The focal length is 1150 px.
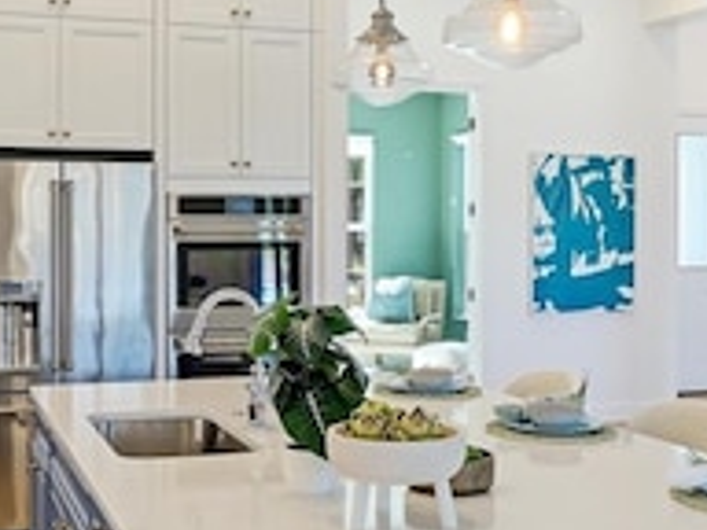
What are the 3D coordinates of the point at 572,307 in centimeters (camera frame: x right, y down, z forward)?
(154, 30, 824)

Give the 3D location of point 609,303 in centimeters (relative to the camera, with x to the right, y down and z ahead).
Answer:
(183, 27, 835)

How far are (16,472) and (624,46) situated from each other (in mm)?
5472

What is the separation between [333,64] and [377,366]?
196cm

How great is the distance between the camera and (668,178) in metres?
8.43

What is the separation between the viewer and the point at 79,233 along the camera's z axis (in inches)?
194

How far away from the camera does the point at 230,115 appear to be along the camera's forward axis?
519 cm

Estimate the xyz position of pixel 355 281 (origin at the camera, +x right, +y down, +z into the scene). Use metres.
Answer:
(0.00, 0.13, 9.65)

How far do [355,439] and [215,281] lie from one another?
3.22 meters

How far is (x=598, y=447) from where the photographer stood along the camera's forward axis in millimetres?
2878

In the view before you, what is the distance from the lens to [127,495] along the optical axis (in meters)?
2.25

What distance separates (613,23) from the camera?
27.4ft

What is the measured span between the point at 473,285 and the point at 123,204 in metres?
3.65

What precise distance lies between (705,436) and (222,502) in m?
1.66

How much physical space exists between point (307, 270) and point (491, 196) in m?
3.08

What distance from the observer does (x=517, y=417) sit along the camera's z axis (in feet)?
10.2

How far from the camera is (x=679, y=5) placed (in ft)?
26.2

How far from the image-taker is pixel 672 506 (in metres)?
2.26
